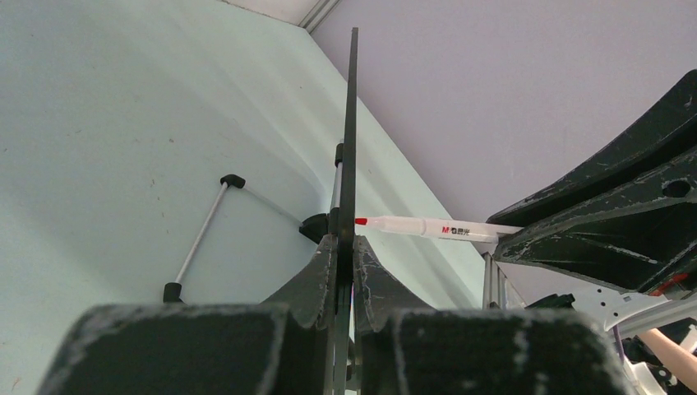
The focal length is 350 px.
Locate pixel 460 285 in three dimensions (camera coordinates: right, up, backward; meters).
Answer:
(0.200, -0.160, -0.643)

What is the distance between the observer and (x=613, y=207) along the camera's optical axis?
16.1 centimetres

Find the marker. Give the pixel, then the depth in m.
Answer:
(419, 227), 0.172 m

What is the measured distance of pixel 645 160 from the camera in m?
0.170

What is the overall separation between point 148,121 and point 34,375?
0.218 m

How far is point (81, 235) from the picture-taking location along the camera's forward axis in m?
0.225

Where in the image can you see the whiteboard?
[353, 124]

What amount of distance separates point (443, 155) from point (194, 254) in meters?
0.686

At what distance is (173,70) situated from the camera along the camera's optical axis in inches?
15.32

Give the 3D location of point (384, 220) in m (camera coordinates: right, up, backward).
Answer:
(0.016, -0.011, -0.168)

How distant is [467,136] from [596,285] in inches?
16.70

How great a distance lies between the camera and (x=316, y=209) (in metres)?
0.440

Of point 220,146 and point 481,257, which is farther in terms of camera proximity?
point 481,257

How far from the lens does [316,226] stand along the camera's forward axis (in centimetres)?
39.8

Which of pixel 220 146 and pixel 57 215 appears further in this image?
pixel 220 146

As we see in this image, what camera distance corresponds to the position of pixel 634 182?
163mm

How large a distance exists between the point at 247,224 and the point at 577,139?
72.4 cm

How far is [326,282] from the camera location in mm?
92

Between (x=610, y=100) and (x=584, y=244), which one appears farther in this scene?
(x=610, y=100)
